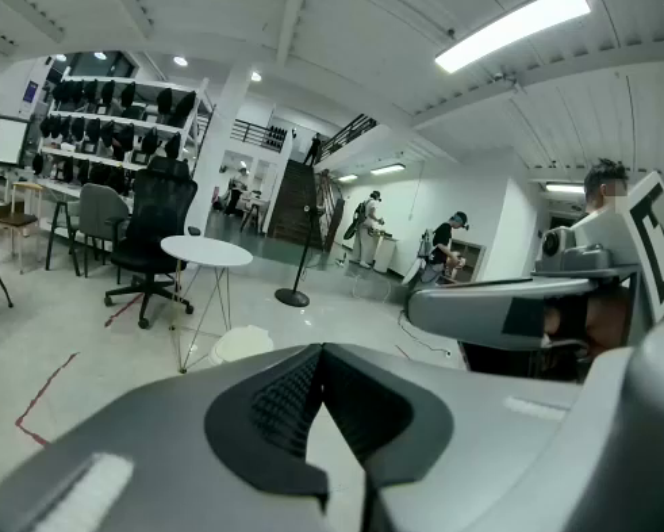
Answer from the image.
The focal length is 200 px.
The distance from the camera to the office chair at (153,242) is 126 centimeters.
The distance from the camera to the surface at (154,325) is 110 centimeters.
The camera sees the surface at (352,307) at a depth of 269 centimeters.
Looking at the surface at (334,65) and the pale bin at (242,343), the one further back is the surface at (334,65).
The camera sees the round white table at (207,253) at a depth of 91 centimeters.
The direct distance between the office chair at (153,242) and the pale bin at (242,343) works out to 122 centimeters.
Between the surface at (425,159) and the surface at (379,76), the lens is nearest to the surface at (379,76).
Seen from the camera, the surface at (411,228) lies at a depth of 416 centimeters.
